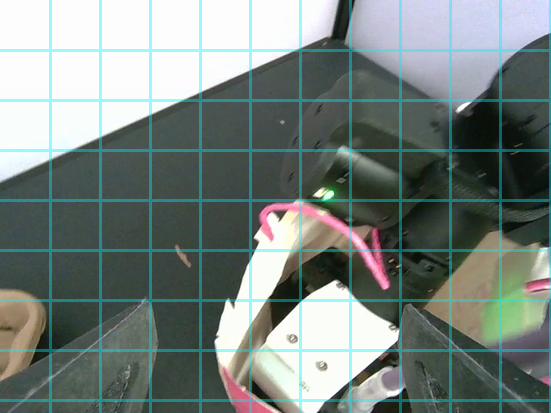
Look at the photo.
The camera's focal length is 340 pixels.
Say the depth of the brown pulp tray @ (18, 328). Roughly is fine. 0.36 meters.
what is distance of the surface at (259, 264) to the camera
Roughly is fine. 0.20 meters.
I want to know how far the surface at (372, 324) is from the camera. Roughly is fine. 0.20 meters.
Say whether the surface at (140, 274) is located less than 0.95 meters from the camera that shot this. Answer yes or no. Yes.
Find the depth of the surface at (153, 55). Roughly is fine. 0.57 meters.
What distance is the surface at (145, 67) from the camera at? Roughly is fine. 0.58 meters.
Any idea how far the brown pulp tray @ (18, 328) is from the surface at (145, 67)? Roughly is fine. 0.44 meters.
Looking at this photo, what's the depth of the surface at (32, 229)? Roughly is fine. 0.48 meters.
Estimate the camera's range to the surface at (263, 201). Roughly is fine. 0.53 meters.
